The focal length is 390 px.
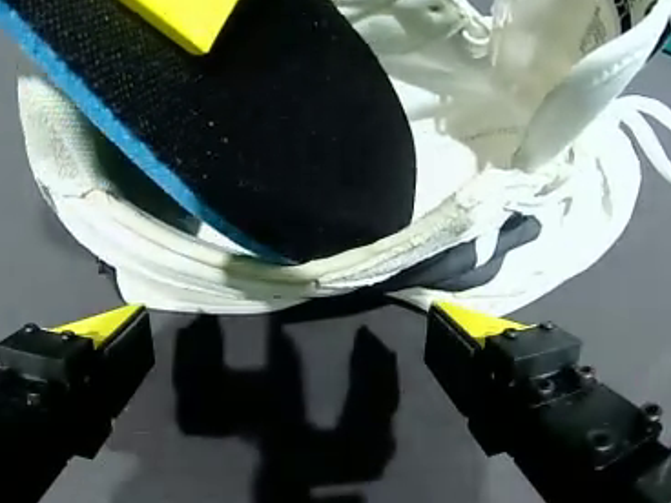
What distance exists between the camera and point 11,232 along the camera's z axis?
0.160 m

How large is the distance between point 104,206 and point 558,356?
11.8 centimetres

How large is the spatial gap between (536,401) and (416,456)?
115 millimetres

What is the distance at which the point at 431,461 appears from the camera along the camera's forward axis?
0.549 ft

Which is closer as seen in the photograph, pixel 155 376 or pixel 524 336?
pixel 524 336

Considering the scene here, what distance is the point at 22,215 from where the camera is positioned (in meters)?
0.163

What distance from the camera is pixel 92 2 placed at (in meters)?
0.039

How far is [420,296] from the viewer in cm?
16.7

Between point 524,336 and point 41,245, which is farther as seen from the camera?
point 41,245

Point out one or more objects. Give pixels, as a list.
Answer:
- insole (281, 137)

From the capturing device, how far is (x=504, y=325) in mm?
106

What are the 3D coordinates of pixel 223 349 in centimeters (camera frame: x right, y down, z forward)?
(-4.9, 4.6, 16.7)

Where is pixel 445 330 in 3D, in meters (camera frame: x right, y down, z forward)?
(0.034, 0.026, 0.116)

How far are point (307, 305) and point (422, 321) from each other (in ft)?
0.184

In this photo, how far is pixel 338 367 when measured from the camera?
0.173 meters

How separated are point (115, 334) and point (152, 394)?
85 millimetres

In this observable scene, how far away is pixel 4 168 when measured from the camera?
167 millimetres
